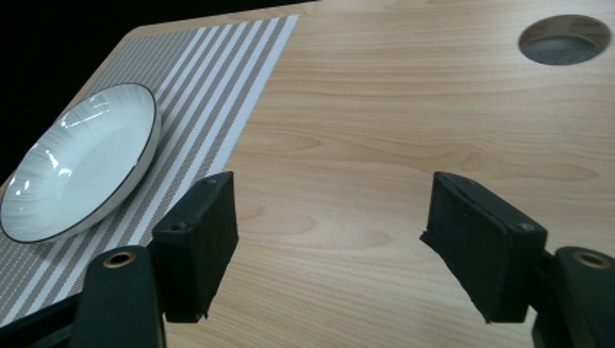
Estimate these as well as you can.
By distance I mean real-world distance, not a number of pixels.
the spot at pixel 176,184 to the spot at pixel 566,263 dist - 27 centimetres.
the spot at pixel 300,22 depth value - 33 centimetres.
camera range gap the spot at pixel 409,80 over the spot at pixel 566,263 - 18 centimetres.
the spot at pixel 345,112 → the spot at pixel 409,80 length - 5 centimetres.
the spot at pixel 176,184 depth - 28 centimetres.
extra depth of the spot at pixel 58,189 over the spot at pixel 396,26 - 6 centimetres.
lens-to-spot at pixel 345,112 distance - 25 centimetres.
